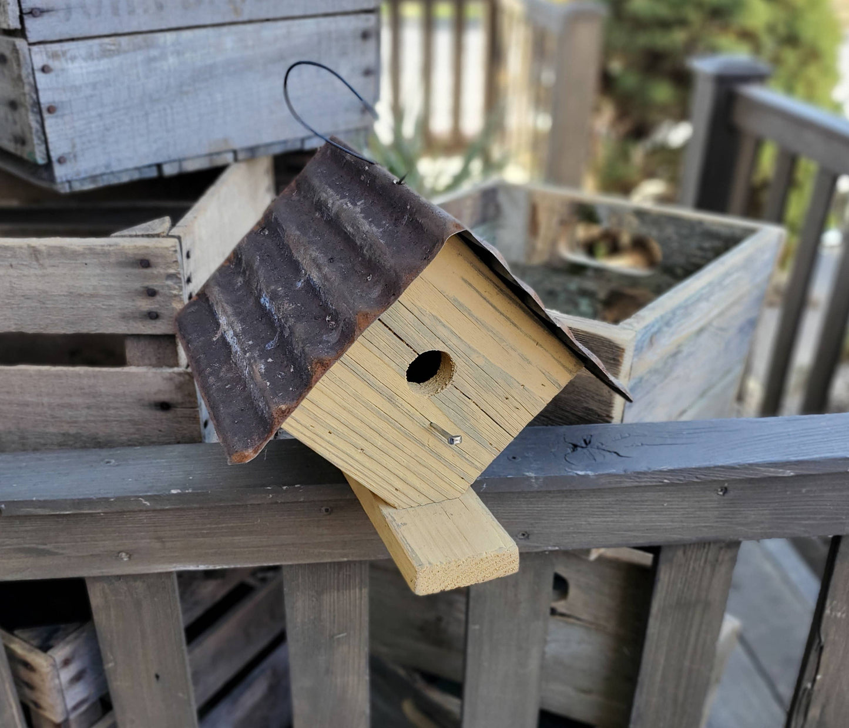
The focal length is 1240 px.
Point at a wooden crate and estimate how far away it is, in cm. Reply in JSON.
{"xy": [636, 306], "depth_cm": 121.9}
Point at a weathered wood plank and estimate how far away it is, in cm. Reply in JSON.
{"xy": [198, 90], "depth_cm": 105.4}
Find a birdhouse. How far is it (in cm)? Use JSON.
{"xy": [374, 338], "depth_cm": 76.8}
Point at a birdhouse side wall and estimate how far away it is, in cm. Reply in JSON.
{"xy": [452, 399], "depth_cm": 80.4}
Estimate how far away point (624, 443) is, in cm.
88.9
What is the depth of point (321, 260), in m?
0.807
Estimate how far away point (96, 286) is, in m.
0.913
